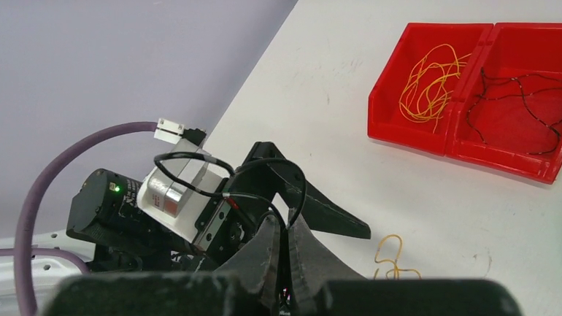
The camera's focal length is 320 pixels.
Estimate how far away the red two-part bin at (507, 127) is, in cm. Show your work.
Physical size ≈ 18.2 cm
Opposite edges: (464, 161), (500, 23)
Size in the image = √((500 − 464)² + (161 − 23)²) = 143 px
Distance from the camera = focal length × physical size / size in the image = 320 × 18.2 / 143 = 40.7 cm
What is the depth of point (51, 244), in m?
0.308
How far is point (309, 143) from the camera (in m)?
0.590
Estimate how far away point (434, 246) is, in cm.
41.4
